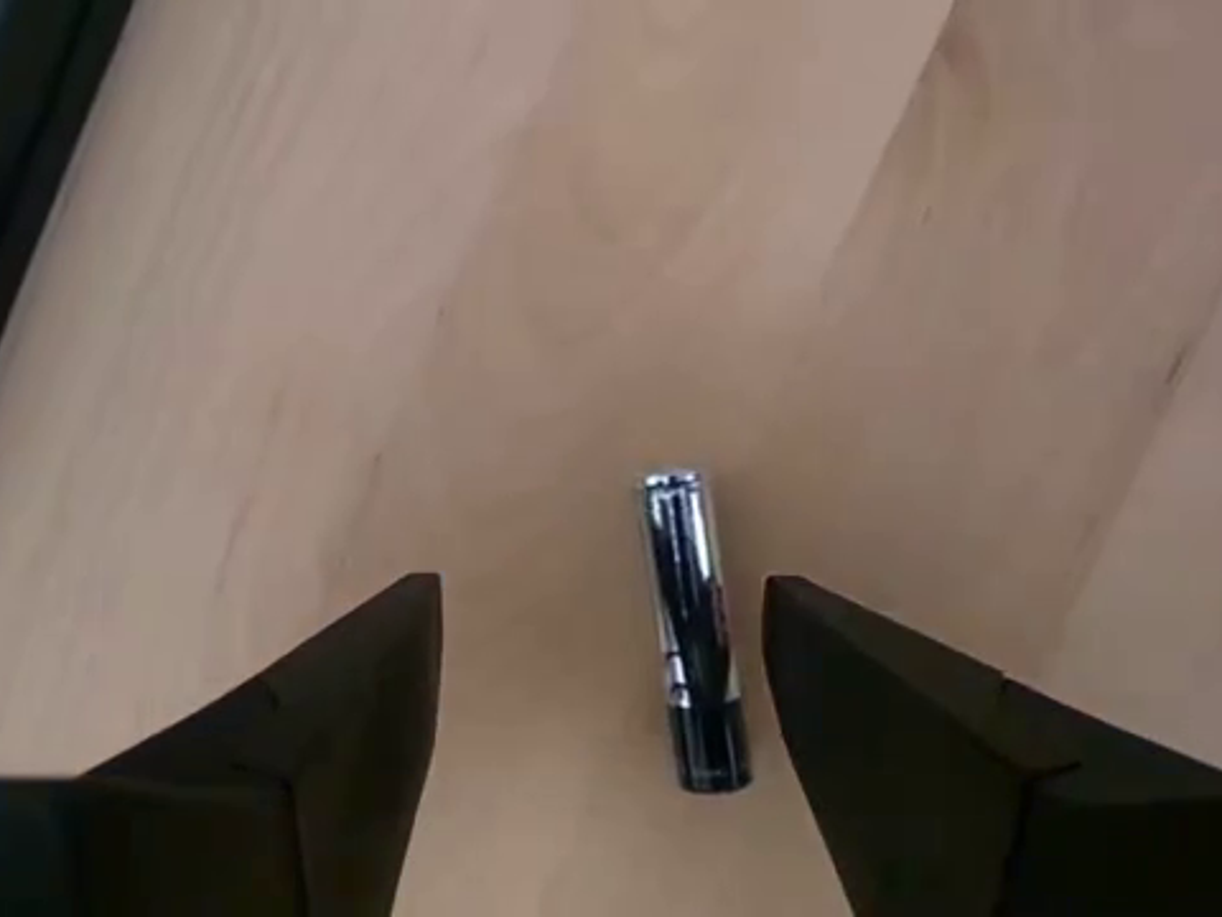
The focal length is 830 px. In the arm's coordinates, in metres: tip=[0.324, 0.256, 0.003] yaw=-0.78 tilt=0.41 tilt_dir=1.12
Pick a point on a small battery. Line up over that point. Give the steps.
Small battery: at (675, 497)
Where the gripper would land: (621, 606)
Gap right in the picture ≈ 0.007 m
Gap up in the picture ≈ 0.016 m
Picture right, in the arm's axes = (cos(yaw), sin(yaw)) = (cos(-0.78), sin(-0.78)) = (0.711, -0.703)
Picture up, in the arm's axes = (-sin(yaw), cos(yaw)) = (0.703, 0.711)
Move = gap right * picture right + gap up * picture up = 0.007 * (0.711, -0.703) + 0.016 * (0.703, 0.711) = (0.016, 0.006) m
New position = tip + move = (0.324, 0.256) + (0.016, 0.006) = (0.340, 0.262) m
Distance to move = sqrt(0.016^2 + 0.006^2) = 0.017 m
Lined up before moving (within 0.02 m)? 0.017 < 0.02, so yes
